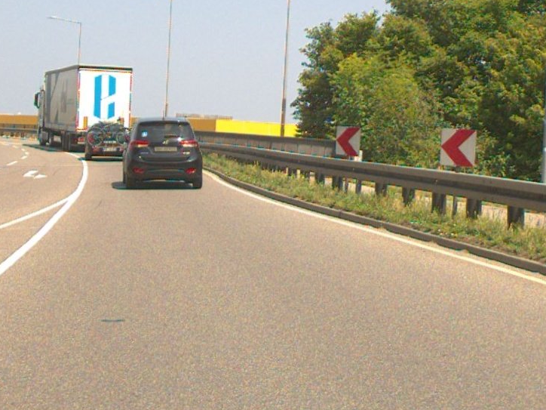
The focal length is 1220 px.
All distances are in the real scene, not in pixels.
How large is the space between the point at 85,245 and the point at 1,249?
106 centimetres

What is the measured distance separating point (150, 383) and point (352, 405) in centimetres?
129

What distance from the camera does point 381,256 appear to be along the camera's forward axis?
14245mm

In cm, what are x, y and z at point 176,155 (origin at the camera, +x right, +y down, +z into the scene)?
(-214, -106, 2709)

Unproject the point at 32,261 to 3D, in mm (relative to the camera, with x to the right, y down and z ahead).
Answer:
(-2620, 586, 13262)

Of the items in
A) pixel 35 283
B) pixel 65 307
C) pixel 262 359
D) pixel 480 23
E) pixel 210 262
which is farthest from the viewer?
pixel 480 23

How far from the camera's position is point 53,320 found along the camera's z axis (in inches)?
375

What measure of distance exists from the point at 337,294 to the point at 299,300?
522mm

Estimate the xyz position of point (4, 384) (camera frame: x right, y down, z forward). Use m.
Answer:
(-1.56, 0.99, 7.10)

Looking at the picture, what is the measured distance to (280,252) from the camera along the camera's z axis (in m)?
14.6

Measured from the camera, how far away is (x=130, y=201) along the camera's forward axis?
78.9 feet

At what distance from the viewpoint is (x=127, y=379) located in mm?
7276

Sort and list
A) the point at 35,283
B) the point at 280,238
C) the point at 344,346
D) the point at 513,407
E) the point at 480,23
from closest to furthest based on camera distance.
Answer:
the point at 513,407 < the point at 344,346 < the point at 35,283 < the point at 280,238 < the point at 480,23

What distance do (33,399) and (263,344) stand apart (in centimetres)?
214

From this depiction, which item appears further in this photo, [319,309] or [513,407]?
[319,309]

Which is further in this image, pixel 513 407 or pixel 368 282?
pixel 368 282

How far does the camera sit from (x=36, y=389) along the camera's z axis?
7.04 m

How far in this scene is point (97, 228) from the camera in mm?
17644

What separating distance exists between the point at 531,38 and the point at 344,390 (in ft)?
99.5

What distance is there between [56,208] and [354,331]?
13459 millimetres

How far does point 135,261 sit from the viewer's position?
13.6 m

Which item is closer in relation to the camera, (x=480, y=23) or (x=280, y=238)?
(x=280, y=238)

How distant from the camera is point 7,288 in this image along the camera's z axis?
11.1 metres
